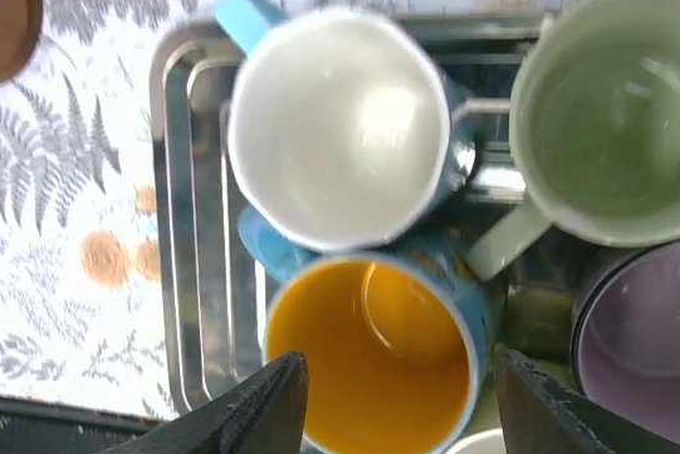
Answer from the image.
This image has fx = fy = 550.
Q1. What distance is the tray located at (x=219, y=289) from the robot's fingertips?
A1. 23.1 cm

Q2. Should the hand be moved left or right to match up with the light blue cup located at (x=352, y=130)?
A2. left

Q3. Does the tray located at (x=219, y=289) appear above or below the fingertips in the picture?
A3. above

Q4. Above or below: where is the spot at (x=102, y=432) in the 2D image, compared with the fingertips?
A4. below

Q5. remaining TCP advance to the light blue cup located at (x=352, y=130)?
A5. 9.3 cm

